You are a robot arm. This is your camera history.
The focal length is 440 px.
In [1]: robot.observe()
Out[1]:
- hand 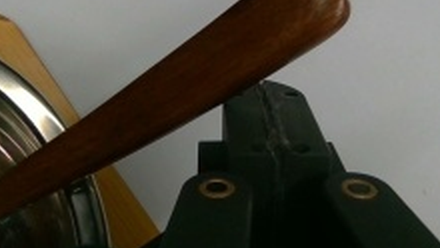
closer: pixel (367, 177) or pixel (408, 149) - Pixel (367, 177)
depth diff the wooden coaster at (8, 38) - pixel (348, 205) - 90 mm
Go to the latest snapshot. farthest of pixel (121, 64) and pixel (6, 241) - Pixel (121, 64)
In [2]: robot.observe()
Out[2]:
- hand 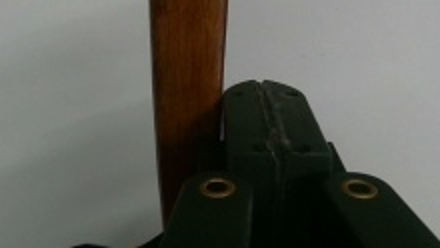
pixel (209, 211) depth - 68 mm
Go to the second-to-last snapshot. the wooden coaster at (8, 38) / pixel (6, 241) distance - 75 mm
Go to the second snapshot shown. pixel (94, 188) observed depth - 156 mm
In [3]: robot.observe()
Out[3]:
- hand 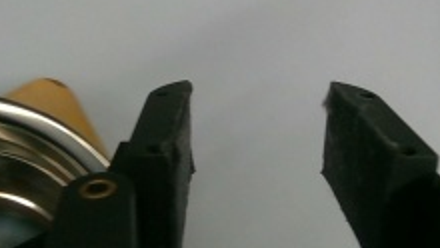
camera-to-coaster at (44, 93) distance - 188 mm
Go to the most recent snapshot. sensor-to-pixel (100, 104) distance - 194 mm
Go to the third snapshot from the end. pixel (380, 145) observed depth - 162 mm
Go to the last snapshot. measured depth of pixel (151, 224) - 78 mm
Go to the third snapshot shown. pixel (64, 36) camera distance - 202 mm
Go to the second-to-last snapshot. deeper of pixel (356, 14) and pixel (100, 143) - Pixel (356, 14)
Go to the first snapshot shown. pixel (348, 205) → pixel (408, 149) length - 105 mm
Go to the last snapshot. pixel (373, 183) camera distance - 81 mm
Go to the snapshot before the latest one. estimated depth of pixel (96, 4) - 175 mm
